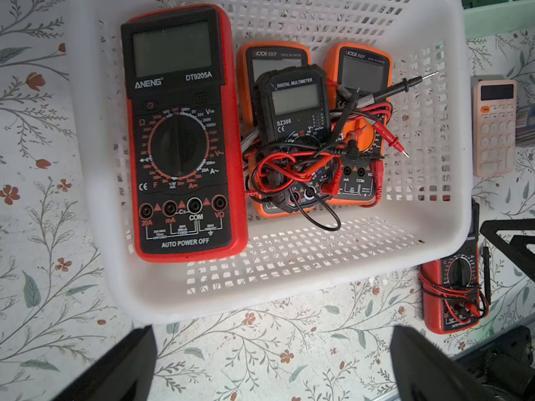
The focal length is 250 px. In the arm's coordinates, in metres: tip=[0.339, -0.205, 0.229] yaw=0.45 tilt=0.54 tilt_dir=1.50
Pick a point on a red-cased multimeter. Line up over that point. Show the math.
Red-cased multimeter: pixel (186, 156)
Spot straight below the gripper: (217, 242)
Offset right in the image ~ -0.032 m
Offset up in the image ~ 0.079 m
Image right, in the arm's axes = (cos(yaw), sin(yaw)) = (cos(0.45), sin(0.45)) = (0.900, 0.435)
Image up, in the arm's axes = (-sin(yaw), cos(yaw)) = (-0.435, 0.900)
Move = offset right * image right + offset up * image up = -0.032 * (0.900, 0.435) + 0.079 * (-0.435, 0.900) = (-0.063, 0.057) m
Target = tip + move = (0.339, -0.205) + (-0.063, 0.057) = (0.276, -0.148) m
Distance to move = sqrt((-0.063)**2 + 0.057**2) = 0.085 m
Lined up to begin with (within 0.02 m)? 0.085 >= 0.02, so no
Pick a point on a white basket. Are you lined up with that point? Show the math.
White basket: pixel (398, 12)
Spot straight below the gripper: (217, 242)
Offset right in the image ~ 0.185 m
Offset up in the image ~ 0.234 m
Image right, in the arm's axes = (cos(yaw), sin(yaw)) = (cos(0.45), sin(0.45)) = (0.900, 0.435)
Image up, in the arm's axes = (-sin(yaw), cos(yaw)) = (-0.435, 0.900)
Move = offset right * image right + offset up * image up = 0.185 * (0.900, 0.435) + 0.234 * (-0.435, 0.900) = (0.065, 0.291) m
Target = tip + move = (0.339, -0.205) + (0.065, 0.291) = (0.404, 0.086) m
Distance to move = sqrt(0.065**2 + 0.291**2) = 0.298 m
Lined up (within 0.02 m)? 0.298 >= 0.02, so no
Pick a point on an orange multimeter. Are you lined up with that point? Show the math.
Orange multimeter: pixel (358, 65)
Spot straight below the gripper: (217, 242)
Offset right in the image ~ 0.158 m
Offset up in the image ~ 0.191 m
Image right, in the arm's axes = (cos(yaw), sin(yaw)) = (cos(0.45), sin(0.45)) = (0.900, 0.435)
Image up, in the arm's axes = (-sin(yaw), cos(yaw)) = (-0.435, 0.900)
Move = offset right * image right + offset up * image up = 0.158 * (0.900, 0.435) + 0.191 * (-0.435, 0.900) = (0.059, 0.241) m
Target = tip + move = (0.339, -0.205) + (0.059, 0.241) = (0.398, 0.036) m
Distance to move = sqrt(0.059**2 + 0.241**2) = 0.248 m
Lined up (within 0.02 m)? 0.248 >= 0.02, so no
